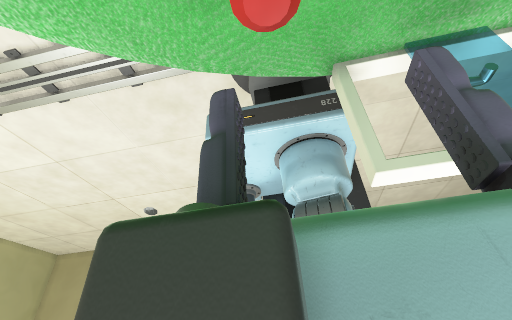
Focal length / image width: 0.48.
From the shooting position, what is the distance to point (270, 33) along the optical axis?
0.30m

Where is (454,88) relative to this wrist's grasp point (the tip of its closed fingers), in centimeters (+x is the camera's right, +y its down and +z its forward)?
(7.4, 0.3, -3.0)

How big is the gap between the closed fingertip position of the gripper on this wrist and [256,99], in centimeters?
90.1

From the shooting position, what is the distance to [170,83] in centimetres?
129.2

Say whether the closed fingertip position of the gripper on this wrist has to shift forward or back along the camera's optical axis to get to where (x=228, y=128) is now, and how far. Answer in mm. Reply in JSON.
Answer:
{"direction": "back", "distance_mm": 19}

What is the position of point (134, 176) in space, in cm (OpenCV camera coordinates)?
(-94.2, 12.8, 197.6)

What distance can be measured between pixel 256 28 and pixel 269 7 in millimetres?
12

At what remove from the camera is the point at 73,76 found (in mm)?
1195

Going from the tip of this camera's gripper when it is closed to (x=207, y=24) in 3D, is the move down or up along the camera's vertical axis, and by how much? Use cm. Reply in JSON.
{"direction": "up", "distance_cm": 12.8}

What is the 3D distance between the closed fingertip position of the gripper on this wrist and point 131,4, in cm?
24.2

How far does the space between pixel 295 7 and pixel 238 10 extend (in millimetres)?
25

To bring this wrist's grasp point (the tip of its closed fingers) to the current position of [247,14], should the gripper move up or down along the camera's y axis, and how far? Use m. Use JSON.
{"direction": "up", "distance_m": 0.036}

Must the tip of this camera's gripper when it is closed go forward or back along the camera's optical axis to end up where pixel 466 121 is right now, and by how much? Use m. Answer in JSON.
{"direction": "back", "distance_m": 0.037}

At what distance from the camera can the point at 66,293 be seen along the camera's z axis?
3119mm

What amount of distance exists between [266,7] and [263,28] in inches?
0.41

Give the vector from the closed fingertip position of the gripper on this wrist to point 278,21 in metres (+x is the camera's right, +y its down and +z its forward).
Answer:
(0.017, -0.034, -0.003)

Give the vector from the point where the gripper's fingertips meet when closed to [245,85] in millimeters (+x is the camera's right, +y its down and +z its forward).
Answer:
(-35, -272, 907)

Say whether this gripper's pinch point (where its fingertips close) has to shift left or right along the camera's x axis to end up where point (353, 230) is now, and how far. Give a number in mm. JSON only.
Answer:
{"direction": "right", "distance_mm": 28}

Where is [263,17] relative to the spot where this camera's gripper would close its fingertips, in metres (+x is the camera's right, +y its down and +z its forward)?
(0.010, -0.035, -0.005)

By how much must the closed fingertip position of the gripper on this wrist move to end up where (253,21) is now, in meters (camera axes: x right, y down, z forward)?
(0.006, -0.034, -0.003)
